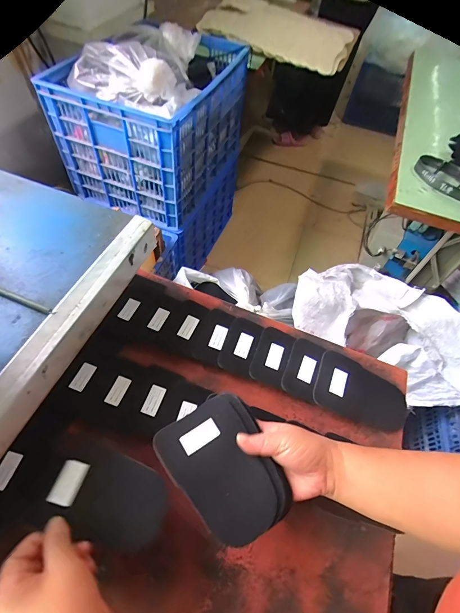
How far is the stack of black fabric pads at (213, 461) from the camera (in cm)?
34.9
